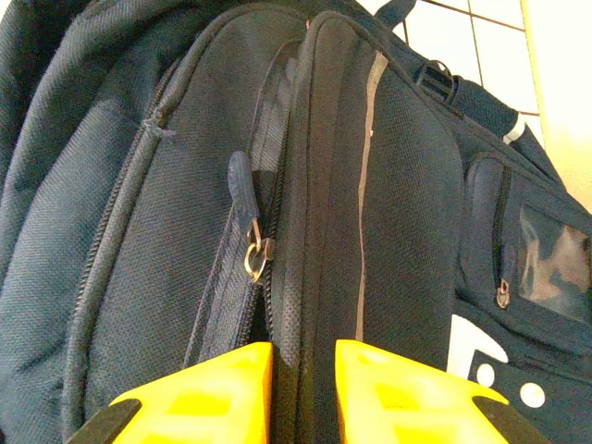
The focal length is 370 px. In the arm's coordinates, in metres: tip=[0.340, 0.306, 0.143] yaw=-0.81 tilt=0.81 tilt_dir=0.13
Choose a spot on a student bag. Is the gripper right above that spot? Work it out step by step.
Student bag: at (120, 231)
Spot straight below the gripper: (303, 360)
Error right in the picture: about -0.041 m
Error up in the picture: about 0.035 m
Picture right, in the arm's axes = (cos(yaw), sin(yaw)) = (cos(-0.81), sin(-0.81)) = (0.689, -0.724)
Picture up, in the arm's axes = (-sin(yaw), cos(yaw)) = (0.724, 0.689)
Move = error right * picture right + error up * picture up = -0.041 * (0.689, -0.724) + 0.035 * (0.724, 0.689) = (-0.003, 0.054) m
Target = tip + move = (0.340, 0.306) + (-0.003, 0.054) = (0.337, 0.360) m
Length of the move = sqrt((-0.003)^2 + 0.054^2) = 0.054 m
Lined up (within 0.02 m)? 0.054 >= 0.02, so no
